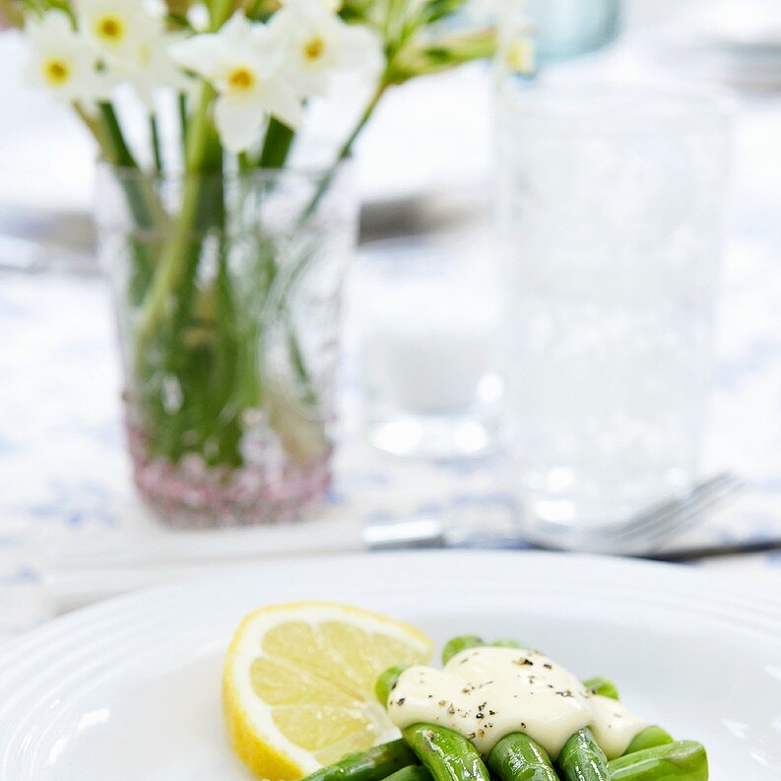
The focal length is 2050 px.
Is the gap between the camera and the glass vase smaller than 300 millimetres?
Answer: no
The silver fork near (590, 542) — depth?
Answer: roughly 685 millimetres
Depth order question: does the drinking glass near (608, 293) come after the lemon wedge going away from the camera?
Answer: yes
